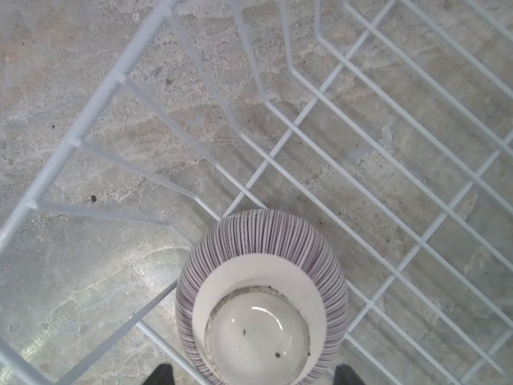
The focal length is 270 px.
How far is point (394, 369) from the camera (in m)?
0.21
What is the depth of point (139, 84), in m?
0.21
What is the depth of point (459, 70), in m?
0.19
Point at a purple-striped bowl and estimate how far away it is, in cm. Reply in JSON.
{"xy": [261, 308], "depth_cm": 12.3}
